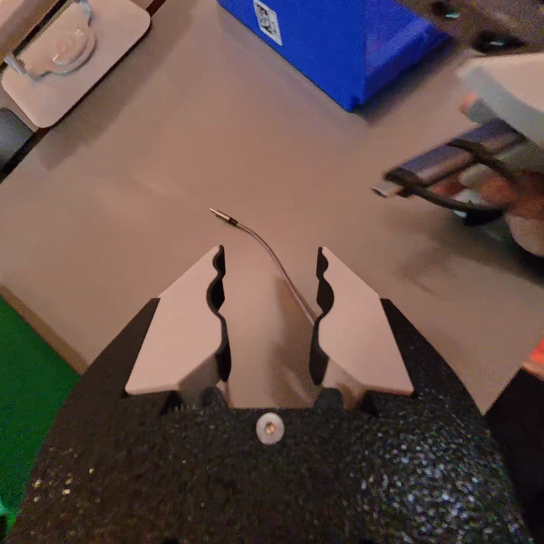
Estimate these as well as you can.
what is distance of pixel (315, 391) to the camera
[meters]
0.198
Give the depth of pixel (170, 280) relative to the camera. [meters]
0.243
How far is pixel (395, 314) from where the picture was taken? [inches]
3.4
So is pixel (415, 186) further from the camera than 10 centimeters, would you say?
No.
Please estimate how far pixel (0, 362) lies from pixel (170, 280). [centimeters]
14.8
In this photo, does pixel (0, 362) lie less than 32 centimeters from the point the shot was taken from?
Yes.
